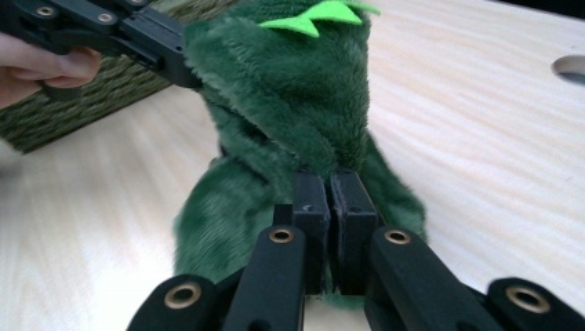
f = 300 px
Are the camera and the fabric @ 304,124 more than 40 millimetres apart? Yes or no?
yes
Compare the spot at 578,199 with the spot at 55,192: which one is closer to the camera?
spot at 578,199
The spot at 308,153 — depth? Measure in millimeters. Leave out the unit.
97
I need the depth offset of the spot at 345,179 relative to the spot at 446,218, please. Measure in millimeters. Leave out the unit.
-100
